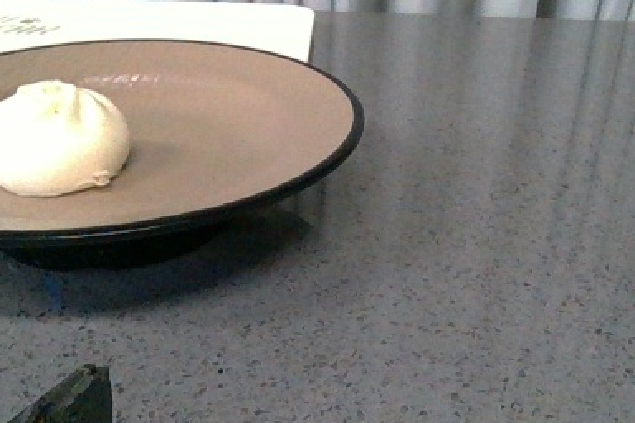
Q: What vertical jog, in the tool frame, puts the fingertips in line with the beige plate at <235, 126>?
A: Down 0.046 metres.
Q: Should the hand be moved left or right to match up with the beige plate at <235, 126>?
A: Left.
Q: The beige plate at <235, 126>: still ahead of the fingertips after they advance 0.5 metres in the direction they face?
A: Nope.
